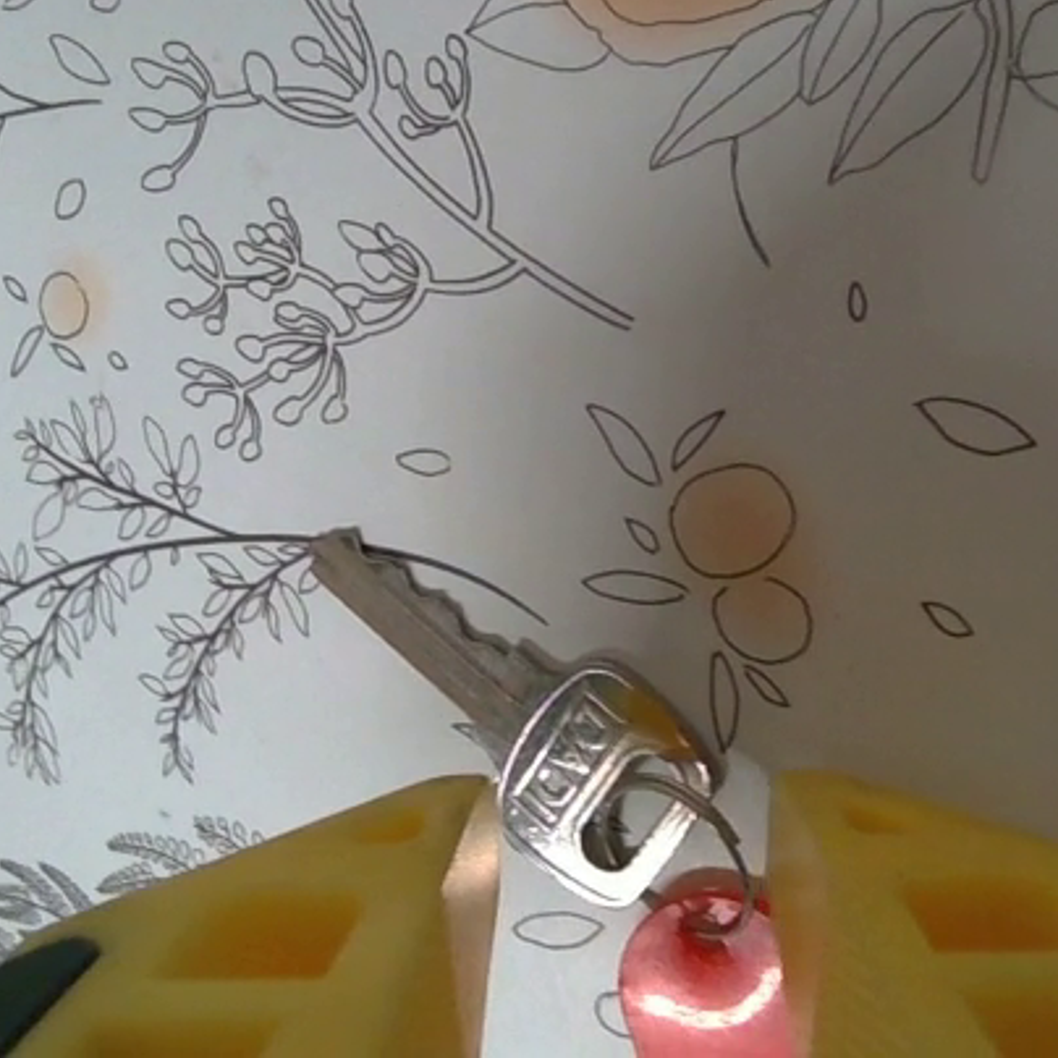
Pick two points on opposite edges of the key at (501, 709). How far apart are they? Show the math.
Actual size ≈ 5.1 cm
Opposite edges: (320, 582), (682, 837)
Size in pixels = sqrt((682 - 320)^2 + (837 - 582)^2) = 443 px
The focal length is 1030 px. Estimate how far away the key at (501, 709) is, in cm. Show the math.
Distance from the camera = focal length * actual size / size in pixels = 1030 * 5.1 / 443 = 11.9 cm
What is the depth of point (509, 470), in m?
0.109
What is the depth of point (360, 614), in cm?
11.9
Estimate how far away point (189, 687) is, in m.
0.132
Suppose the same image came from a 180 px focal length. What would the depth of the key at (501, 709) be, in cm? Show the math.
Distance from the camera = focal length * actual size / size in pixels = 180 * 5.1 / 443 = 2.1 cm
